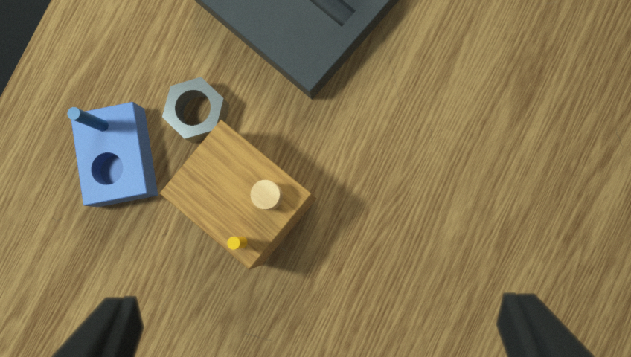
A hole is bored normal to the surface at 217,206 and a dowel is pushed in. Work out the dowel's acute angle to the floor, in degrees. 90
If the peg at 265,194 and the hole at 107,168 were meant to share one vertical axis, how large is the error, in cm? 12
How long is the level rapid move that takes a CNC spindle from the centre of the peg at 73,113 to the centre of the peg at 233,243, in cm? 13
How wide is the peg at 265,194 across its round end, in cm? 2
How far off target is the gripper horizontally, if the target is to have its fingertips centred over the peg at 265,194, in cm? 6
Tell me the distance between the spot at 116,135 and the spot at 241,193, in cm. 10
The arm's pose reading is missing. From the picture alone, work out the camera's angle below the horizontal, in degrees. 84
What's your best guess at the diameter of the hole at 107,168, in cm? 2
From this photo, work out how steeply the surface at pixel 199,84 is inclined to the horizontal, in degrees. 0
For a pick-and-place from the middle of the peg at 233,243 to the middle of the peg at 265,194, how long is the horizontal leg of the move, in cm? 3
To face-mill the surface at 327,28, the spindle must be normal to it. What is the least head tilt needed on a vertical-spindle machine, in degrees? 0
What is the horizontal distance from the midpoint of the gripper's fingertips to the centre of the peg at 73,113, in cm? 19
